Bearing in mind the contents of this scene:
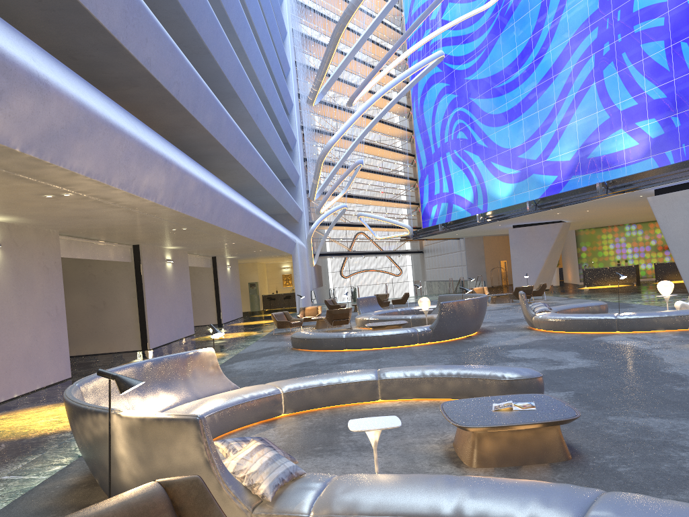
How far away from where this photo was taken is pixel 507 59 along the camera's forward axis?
1277 inches

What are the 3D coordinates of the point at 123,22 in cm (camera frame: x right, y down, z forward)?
(-362, -420, 978)

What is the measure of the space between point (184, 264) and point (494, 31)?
21993 millimetres

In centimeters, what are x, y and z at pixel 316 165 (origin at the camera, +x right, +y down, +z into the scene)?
(-131, -531, 2789)

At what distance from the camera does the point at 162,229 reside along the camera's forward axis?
15733 mm

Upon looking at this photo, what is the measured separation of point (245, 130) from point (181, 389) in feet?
74.9

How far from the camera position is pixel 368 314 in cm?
2132

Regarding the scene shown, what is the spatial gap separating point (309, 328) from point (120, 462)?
60.4ft

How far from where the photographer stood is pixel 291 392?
25.8 ft

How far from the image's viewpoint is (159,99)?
1524 centimetres

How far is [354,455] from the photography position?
592cm

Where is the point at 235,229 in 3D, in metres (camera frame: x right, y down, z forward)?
(-3.35, -1.51, 18.40)

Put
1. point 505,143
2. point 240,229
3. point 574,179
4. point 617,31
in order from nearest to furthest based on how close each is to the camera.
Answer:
point 240,229 < point 617,31 < point 574,179 < point 505,143

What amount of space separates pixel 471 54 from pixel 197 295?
21.7m

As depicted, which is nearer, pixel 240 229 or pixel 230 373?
pixel 230 373

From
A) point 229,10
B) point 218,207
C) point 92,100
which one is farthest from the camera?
point 229,10

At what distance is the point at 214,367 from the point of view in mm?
7947

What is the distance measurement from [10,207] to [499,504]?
31.7 ft

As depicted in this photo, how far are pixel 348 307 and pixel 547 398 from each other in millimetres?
30420

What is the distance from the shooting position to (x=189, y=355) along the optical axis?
771 cm

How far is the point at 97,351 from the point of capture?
1935 cm

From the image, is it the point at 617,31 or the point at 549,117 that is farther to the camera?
the point at 549,117
